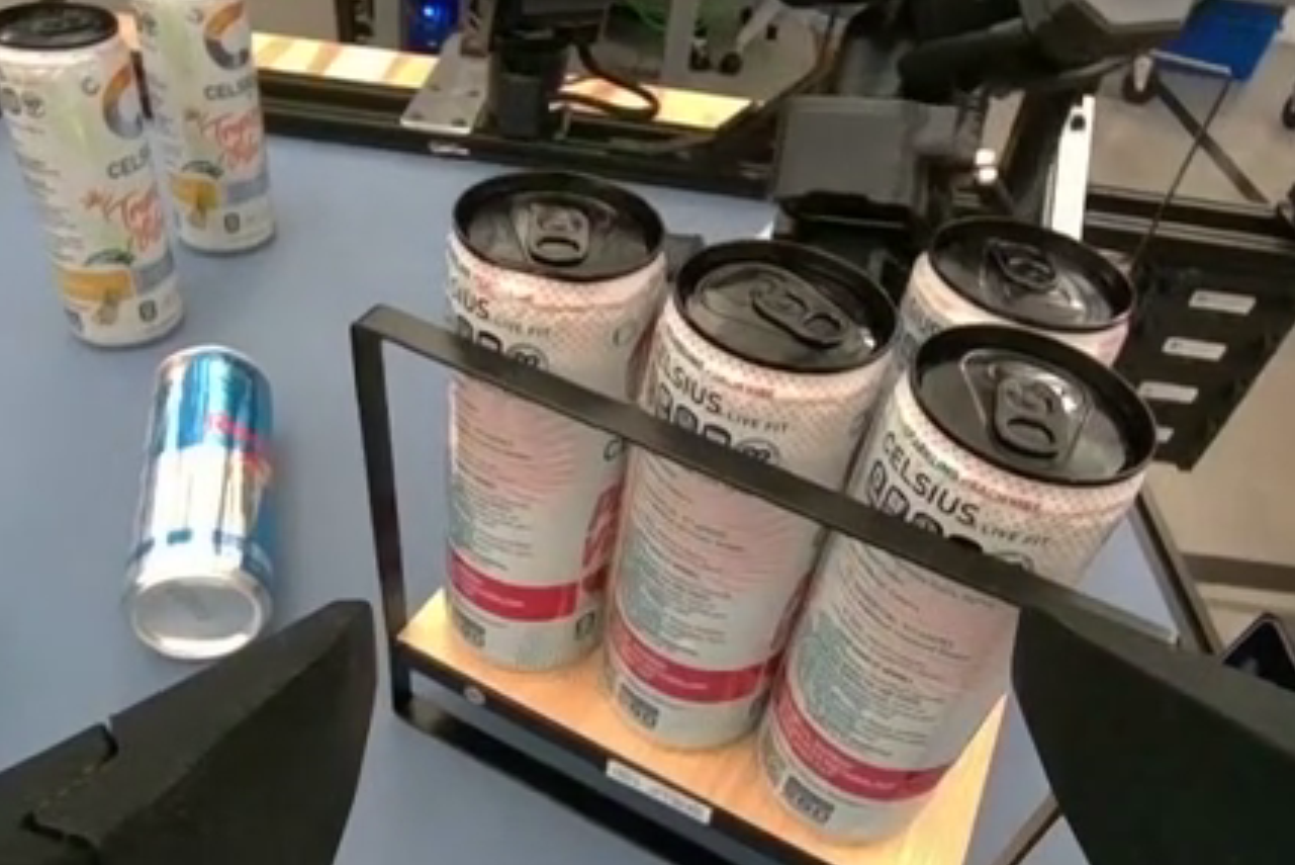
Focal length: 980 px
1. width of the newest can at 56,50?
0.052 m
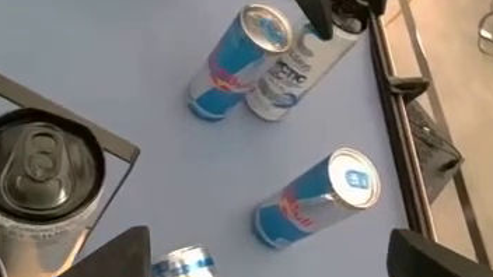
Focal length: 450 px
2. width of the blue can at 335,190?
0.050 m
